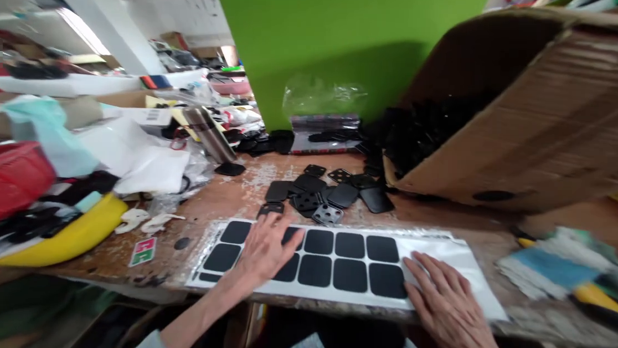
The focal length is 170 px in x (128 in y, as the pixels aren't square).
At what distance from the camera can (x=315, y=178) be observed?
48.7 centimetres

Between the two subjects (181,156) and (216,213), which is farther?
(181,156)

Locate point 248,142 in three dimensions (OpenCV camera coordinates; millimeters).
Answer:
(-234, -165, 661)

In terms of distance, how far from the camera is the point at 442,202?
0.41 meters

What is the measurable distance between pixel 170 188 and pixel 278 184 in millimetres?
274

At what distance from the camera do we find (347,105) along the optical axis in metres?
0.55

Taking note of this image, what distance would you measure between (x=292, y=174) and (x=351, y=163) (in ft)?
0.62

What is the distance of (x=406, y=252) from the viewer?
328 millimetres

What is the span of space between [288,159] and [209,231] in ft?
1.09

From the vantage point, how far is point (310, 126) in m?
0.61

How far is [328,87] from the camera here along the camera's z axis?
51.5cm

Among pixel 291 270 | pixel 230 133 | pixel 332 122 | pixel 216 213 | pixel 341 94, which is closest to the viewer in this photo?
pixel 291 270

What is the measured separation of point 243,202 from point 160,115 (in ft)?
1.45

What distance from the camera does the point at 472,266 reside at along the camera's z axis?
0.30m

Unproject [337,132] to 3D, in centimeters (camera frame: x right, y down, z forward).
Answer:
(10.2, -19.8, 60.1)

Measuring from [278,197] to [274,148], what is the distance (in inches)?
10.31

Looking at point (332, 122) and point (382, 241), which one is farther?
point (332, 122)

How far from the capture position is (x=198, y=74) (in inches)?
49.05

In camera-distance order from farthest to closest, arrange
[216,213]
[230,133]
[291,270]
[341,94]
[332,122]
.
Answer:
[230,133], [332,122], [341,94], [216,213], [291,270]

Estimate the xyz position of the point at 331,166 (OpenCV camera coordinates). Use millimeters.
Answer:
(70, -31, 536)

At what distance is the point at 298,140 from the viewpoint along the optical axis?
614 millimetres

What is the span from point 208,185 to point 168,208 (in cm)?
11.3

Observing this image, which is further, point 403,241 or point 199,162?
point 199,162
